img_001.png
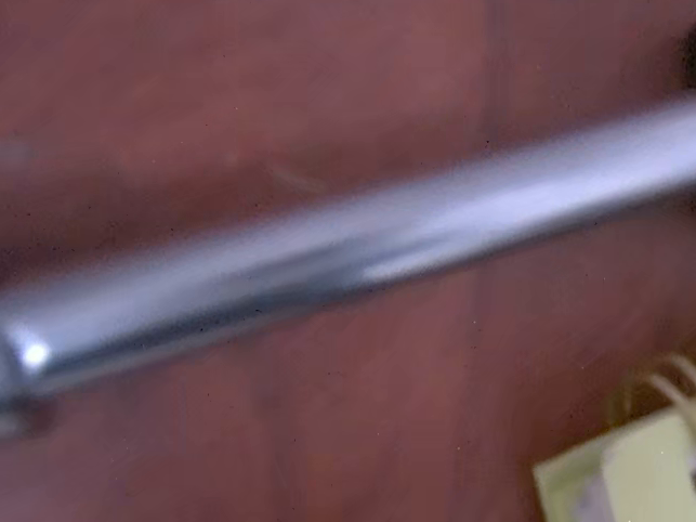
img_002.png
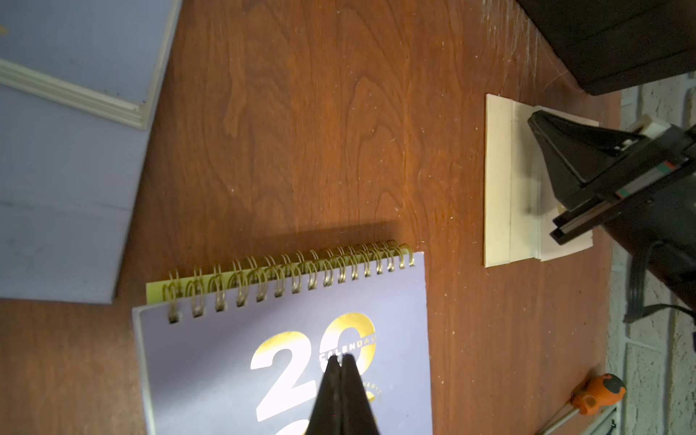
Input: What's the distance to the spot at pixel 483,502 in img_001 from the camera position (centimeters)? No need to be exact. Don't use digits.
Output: Eight centimetres
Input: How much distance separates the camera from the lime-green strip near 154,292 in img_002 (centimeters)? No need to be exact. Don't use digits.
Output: Eleven centimetres
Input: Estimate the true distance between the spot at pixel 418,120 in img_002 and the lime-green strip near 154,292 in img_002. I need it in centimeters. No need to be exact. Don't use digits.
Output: Nineteen centimetres
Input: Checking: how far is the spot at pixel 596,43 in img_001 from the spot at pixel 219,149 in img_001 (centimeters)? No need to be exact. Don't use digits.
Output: Three centimetres
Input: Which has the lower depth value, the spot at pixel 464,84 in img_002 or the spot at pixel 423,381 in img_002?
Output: The spot at pixel 423,381 in img_002
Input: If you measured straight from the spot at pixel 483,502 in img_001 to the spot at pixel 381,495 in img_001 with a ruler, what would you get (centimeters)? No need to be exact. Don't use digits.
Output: One centimetre
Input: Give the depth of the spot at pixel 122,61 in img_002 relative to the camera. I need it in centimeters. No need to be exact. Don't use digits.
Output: Ten centimetres
